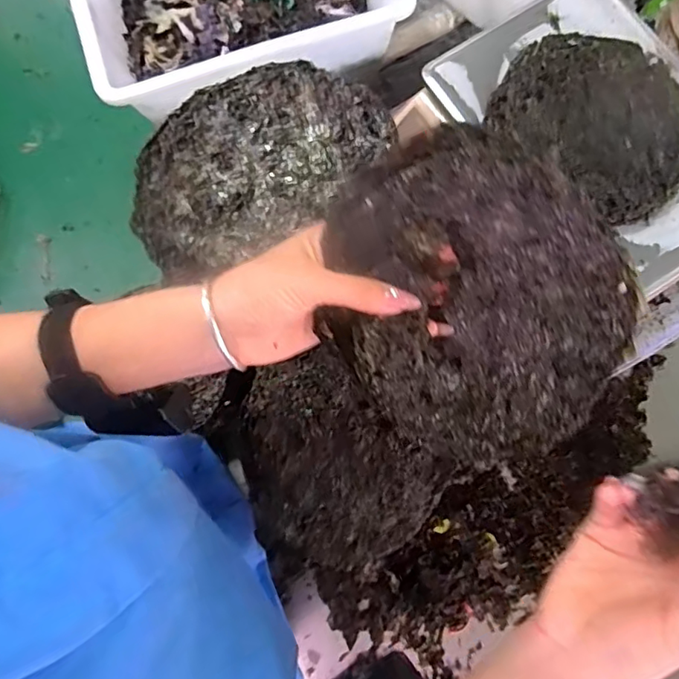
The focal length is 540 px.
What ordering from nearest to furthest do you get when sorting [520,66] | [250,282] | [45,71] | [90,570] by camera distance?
[90,570] < [250,282] < [520,66] < [45,71]

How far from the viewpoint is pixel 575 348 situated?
336 millimetres

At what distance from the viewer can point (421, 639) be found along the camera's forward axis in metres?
0.716

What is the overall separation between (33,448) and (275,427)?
232 millimetres

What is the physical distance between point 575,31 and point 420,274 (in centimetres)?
37.6

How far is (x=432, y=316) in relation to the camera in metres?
0.344

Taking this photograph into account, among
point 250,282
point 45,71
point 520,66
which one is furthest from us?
point 45,71

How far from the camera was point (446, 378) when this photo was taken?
0.349 meters

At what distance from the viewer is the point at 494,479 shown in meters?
0.738

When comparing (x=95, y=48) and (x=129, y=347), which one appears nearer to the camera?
(x=129, y=347)

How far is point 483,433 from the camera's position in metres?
0.344

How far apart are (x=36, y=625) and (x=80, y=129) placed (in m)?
1.626

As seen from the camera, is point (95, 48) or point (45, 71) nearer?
point (95, 48)

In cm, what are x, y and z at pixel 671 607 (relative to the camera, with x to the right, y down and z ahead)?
(17.6, 14.2, 28.4)

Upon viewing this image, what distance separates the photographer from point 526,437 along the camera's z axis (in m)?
0.341

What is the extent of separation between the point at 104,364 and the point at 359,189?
18.4 centimetres

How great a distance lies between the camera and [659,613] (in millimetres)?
288

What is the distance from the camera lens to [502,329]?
1.143ft

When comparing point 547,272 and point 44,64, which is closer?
point 547,272

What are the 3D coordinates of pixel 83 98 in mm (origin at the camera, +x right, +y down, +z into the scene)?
(-723, -687, 1552)

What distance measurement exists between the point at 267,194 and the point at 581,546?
33.4cm

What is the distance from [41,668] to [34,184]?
1641 millimetres

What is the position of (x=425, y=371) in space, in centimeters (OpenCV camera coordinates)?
(5.5, 2.0, 34.2)
